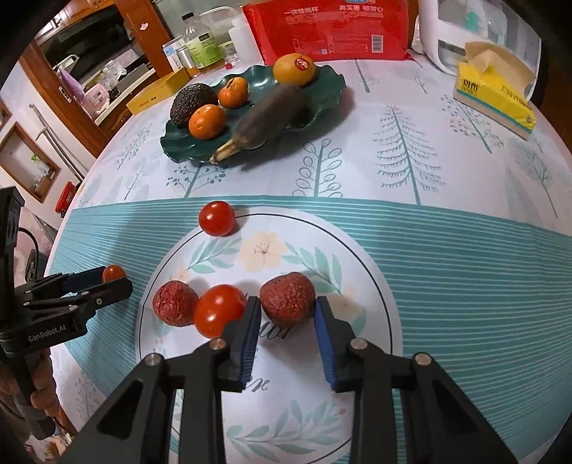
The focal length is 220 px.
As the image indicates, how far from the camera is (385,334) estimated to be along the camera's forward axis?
11.3cm

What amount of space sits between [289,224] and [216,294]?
7.2cm

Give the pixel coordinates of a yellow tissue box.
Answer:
[494, 93]

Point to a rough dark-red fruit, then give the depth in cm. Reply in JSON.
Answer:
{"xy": [287, 299], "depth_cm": 10.8}

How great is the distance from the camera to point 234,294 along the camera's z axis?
123mm

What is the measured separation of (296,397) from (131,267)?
7.54 inches

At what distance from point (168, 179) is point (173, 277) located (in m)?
0.130

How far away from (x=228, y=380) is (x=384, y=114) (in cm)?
26.5

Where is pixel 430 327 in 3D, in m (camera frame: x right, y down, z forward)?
(0.088, 0.051, 0.107)

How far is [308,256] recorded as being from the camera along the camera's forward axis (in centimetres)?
14.5

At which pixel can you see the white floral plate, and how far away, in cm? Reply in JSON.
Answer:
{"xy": [357, 271], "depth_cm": 13.3}

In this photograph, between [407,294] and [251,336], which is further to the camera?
[407,294]

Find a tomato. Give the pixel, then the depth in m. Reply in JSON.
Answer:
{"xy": [219, 309], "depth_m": 0.116}

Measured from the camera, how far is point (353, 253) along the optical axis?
0.456 feet

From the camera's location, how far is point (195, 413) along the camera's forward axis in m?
0.043

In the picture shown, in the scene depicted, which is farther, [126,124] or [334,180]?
[126,124]

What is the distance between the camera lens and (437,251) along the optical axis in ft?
0.409

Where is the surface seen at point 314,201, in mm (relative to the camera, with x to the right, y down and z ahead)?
(21, -34, 162)

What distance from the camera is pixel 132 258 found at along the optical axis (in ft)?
0.608

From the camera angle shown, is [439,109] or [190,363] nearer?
[190,363]

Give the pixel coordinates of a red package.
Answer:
[329, 25]

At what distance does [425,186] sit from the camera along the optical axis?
0.147 meters
